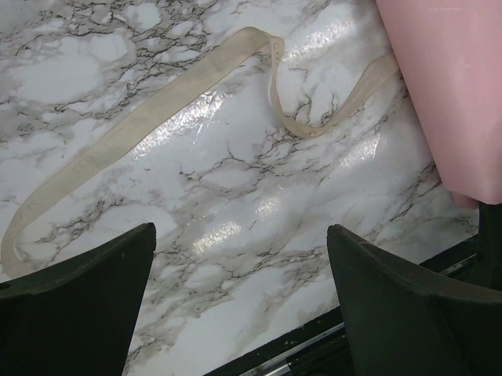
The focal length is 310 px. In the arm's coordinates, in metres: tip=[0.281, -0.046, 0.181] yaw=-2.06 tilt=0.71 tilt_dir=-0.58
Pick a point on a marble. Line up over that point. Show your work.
Marble: pixel (241, 196)
Spot straight below the gripper: (233, 183)
Error right in the image ≈ 0.007 m
Error up in the image ≈ -0.013 m
Image right, in the arm's axes = (cos(yaw), sin(yaw)) = (cos(-2.06), sin(-2.06)) = (-0.470, -0.883)
Image up, in the arm's axes = (-sin(yaw), cos(yaw)) = (0.883, -0.470)
Move = error right × image right + error up × image up = 0.007 × (-0.470, -0.883) + (-0.013) × (0.883, -0.470) = (-0.015, 0.000) m
Target = tip + move = (0.281, -0.046) + (-0.015, 0.000) = (0.266, -0.046) m
Distance to move = √((-0.015)² + 0.000²) = 0.015 m
Lined up before the move (within 0.02 m)? 0.015 < 0.02, so yes
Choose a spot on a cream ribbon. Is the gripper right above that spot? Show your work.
Cream ribbon: pixel (227, 56)
Spot straight below the gripper: (233, 183)
Error right in the image ≈ -0.004 m
Error up in the image ≈ 0.121 m
Image right, in the arm's axes = (cos(yaw), sin(yaw)) = (cos(-2.06), sin(-2.06)) = (-0.470, -0.883)
Image up, in the arm's axes = (-sin(yaw), cos(yaw)) = (0.883, -0.470)
Move = error right × image right + error up × image up = -0.004 × (-0.470, -0.883) + 0.121 × (0.883, -0.470) = (0.109, -0.053) m
Target = tip + move = (0.281, -0.046) + (0.109, -0.053) = (0.390, -0.099) m
Distance to move = √(0.109² + (-0.053)²) = 0.121 m
Lined up (within 0.02 m)? 0.121 ≥ 0.02, so no
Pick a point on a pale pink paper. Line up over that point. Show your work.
Pale pink paper: pixel (447, 41)
Spot straight below the gripper: (233, 183)
Error right in the image ≈ 0.170 m
Error up in the image ≈ 0.121 m
Image right, in the arm's axes = (cos(yaw), sin(yaw)) = (cos(-2.06), sin(-2.06)) = (-0.470, -0.883)
Image up, in the arm's axes = (-sin(yaw), cos(yaw)) = (0.883, -0.470)
Move = error right × image right + error up × image up = 0.170 × (-0.470, -0.883) + 0.121 × (0.883, -0.470) = (0.027, -0.207) m
Target = tip + move = (0.281, -0.046) + (0.027, -0.207) = (0.308, -0.253) m
Distance to move = √(0.027² + (-0.207)²) = 0.209 m
Lined up before the move (within 0.02 m)? 0.209 ≥ 0.02, so no
